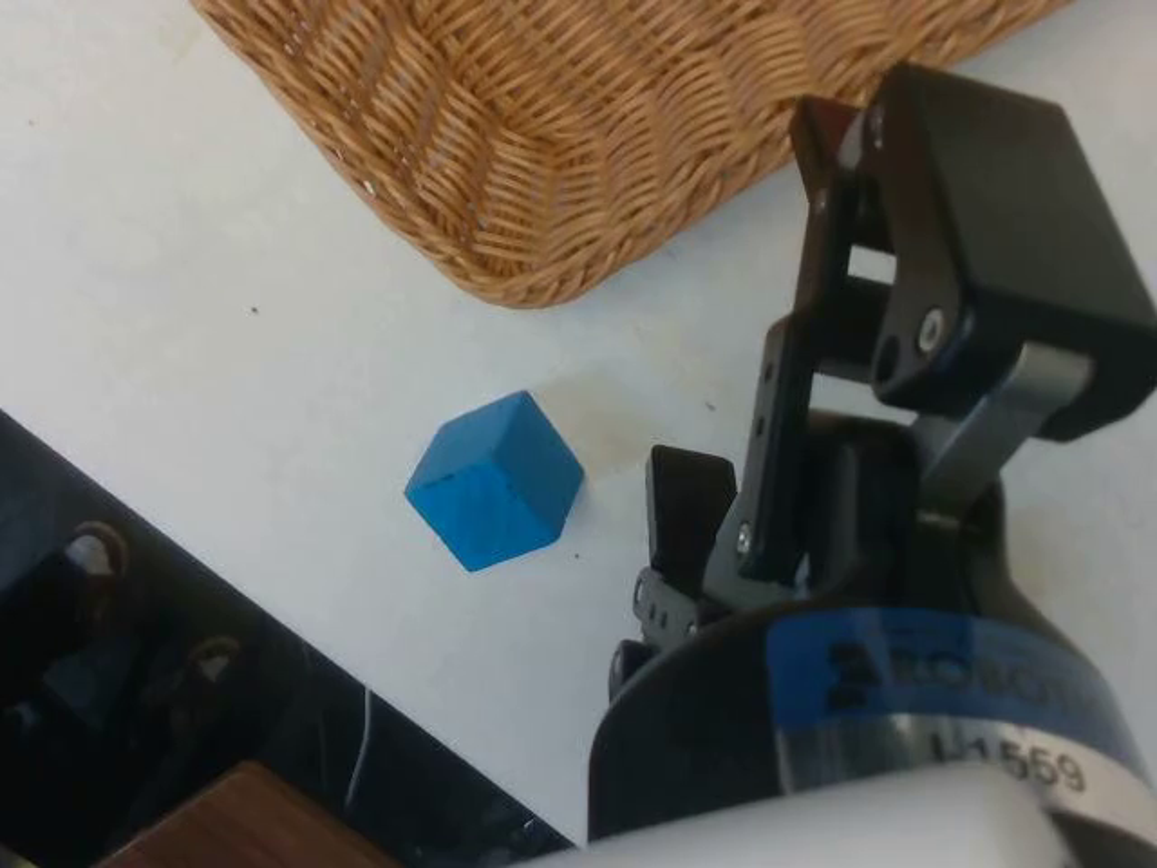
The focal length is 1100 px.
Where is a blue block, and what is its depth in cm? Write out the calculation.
Position in the image: (494, 481)
Opposite edges: (434, 531), (560, 436)
Span in pixels = √((560 - 434)² + (531 - 436)²) = 158 px
Physical span ≈ 6.8 cm
Distance from the camera = focal length · physical span / span in pixels = 1100 · 6.8 / 158 = 47.3 cm
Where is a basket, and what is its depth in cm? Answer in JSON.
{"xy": [543, 143], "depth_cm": 39.2}
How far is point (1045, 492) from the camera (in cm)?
44.2
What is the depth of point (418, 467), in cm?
47.3
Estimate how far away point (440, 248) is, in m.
0.369
